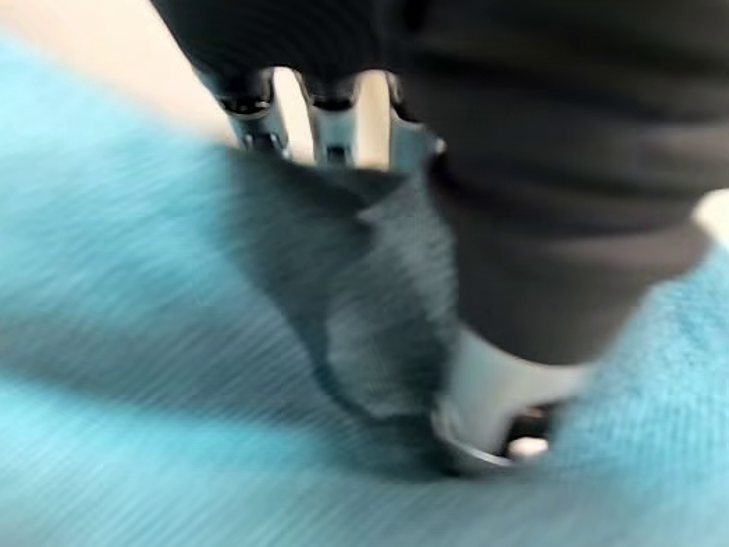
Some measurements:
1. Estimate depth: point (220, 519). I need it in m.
It's about 0.098 m away.
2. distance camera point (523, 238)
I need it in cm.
6.1 cm or so.
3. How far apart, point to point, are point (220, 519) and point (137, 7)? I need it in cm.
About 19.1 cm apart.
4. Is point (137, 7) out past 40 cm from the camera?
No.
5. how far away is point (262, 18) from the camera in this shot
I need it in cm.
6.8 cm, roughly.
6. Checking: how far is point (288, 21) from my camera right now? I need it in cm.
Around 6.8 cm.
